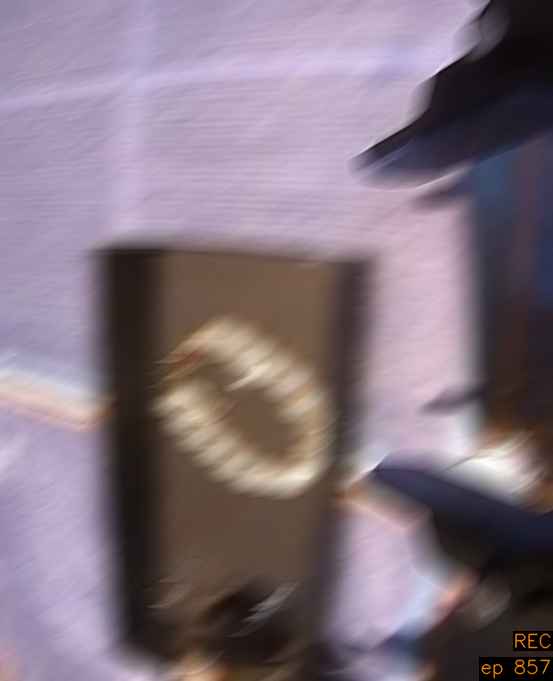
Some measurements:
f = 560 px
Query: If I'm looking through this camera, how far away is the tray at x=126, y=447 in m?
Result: 0.231 meters
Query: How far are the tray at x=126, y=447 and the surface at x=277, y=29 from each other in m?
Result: 0.183 meters
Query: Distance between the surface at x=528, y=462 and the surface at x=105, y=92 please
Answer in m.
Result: 0.238 meters
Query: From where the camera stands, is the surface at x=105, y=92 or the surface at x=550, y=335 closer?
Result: The surface at x=550, y=335
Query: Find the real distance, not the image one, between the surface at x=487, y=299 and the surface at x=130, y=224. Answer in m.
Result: 0.154 meters
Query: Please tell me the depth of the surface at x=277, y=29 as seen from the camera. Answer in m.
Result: 0.194 meters
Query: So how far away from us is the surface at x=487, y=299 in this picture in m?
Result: 0.182 meters
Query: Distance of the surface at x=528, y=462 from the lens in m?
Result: 0.184 meters
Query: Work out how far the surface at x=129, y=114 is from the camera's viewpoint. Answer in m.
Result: 0.229 meters
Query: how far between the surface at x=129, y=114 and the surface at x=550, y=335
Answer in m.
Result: 0.195 meters
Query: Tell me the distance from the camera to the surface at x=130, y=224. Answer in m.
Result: 0.241 meters
